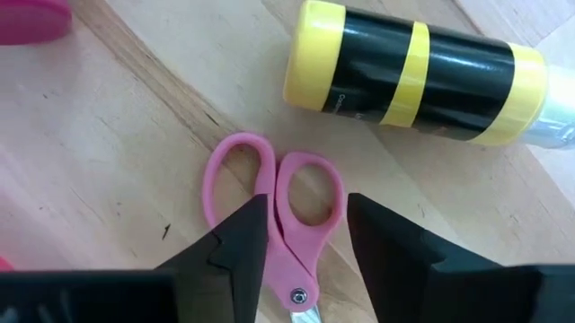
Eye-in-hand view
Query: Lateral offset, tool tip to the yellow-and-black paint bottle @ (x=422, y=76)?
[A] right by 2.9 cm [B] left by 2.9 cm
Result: [A]
